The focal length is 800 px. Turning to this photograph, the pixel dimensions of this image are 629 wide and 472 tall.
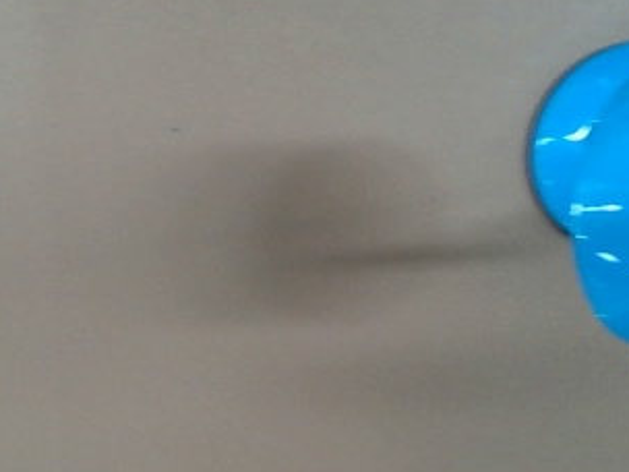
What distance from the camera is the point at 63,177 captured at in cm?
52.9

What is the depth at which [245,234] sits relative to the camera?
0.558m

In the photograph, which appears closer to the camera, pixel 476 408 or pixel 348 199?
pixel 348 199

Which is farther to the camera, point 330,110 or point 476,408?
point 476,408

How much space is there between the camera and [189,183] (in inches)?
21.46

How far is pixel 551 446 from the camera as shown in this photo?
62.4 cm

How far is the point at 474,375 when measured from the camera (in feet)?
1.982

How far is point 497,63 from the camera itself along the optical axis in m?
0.570

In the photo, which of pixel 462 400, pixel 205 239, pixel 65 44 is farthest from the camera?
pixel 462 400

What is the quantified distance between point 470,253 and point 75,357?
11.38 inches

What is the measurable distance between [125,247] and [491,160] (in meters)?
0.259

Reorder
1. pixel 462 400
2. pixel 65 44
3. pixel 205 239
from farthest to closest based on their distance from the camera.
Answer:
1. pixel 462 400
2. pixel 205 239
3. pixel 65 44

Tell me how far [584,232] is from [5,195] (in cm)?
36.6

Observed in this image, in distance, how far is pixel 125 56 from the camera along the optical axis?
52.4cm

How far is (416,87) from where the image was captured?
0.563m

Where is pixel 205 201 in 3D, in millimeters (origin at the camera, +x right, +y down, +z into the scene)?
(-76, -23, 549)

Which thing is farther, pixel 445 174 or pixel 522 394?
pixel 522 394

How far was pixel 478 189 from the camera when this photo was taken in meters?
0.582

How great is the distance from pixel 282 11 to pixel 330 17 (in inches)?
1.25

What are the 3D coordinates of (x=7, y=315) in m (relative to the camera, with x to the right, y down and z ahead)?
(-0.216, 0.056, 0.537)

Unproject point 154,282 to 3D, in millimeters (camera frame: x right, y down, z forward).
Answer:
(-113, 33, 551)

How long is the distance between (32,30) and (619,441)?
51.7 cm

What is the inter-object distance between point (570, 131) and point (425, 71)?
0.106 meters
